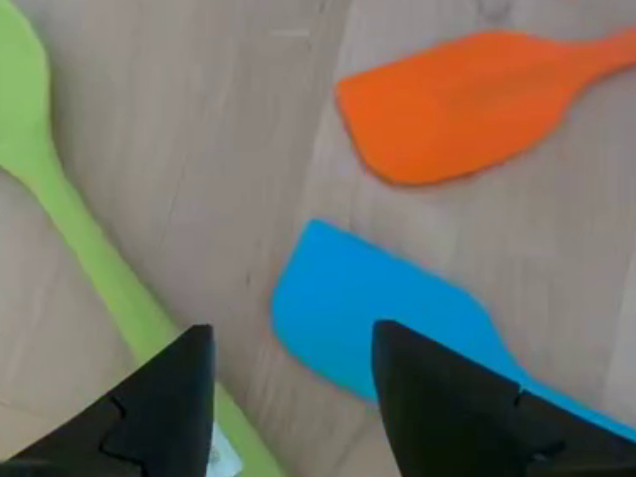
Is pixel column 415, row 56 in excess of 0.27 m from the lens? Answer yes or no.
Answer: no
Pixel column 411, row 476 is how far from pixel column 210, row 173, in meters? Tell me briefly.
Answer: About 0.10 m apart.
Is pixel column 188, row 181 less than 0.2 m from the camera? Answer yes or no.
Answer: yes
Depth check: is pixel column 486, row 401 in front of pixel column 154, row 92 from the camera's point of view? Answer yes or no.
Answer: yes
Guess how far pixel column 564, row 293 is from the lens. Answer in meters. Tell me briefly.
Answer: Around 0.16 m.
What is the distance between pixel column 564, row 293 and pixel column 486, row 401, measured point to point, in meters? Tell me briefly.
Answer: I get 0.09 m.
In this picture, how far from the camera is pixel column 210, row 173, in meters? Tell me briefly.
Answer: Close to 0.16 m.
